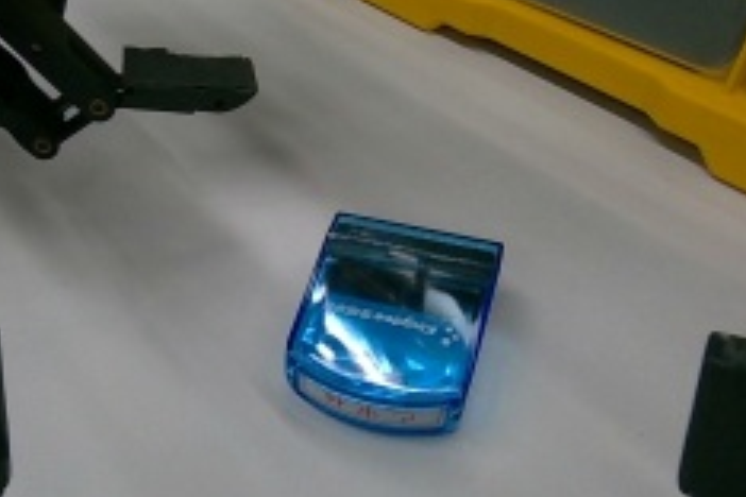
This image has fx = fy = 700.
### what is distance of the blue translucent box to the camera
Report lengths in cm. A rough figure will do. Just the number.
18

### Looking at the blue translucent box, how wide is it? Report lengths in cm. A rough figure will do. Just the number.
5

